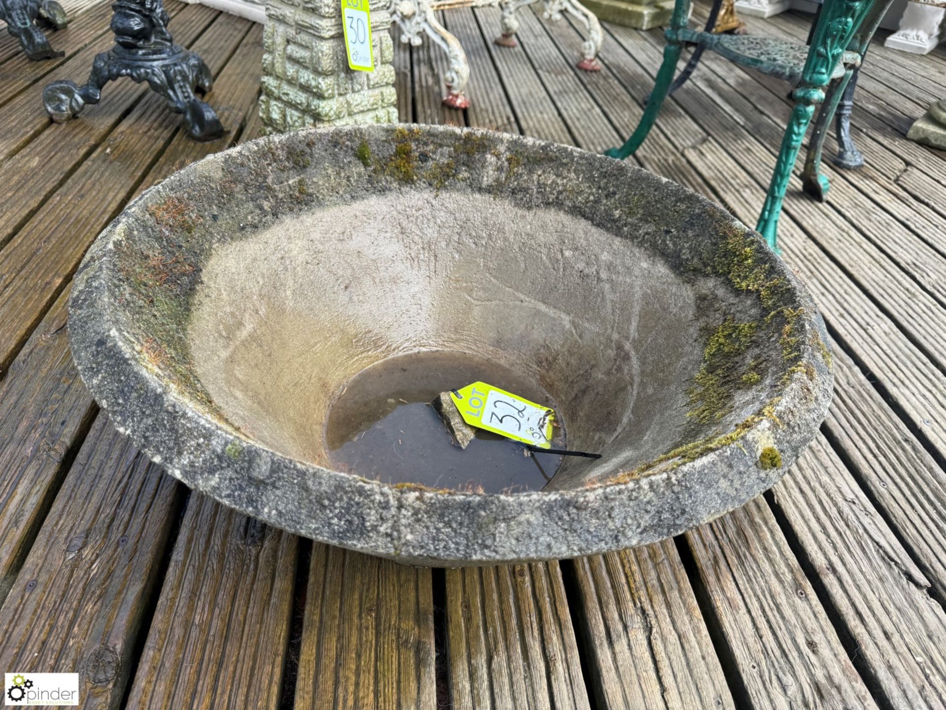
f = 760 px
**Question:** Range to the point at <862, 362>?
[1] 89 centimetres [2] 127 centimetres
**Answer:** 1

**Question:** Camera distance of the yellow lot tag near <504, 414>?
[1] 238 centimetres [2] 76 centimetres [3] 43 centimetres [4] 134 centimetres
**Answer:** 2

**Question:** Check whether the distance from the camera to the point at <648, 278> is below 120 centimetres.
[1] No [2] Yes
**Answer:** 2

